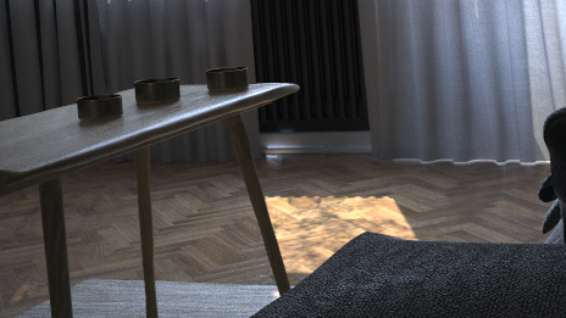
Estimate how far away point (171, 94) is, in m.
1.714
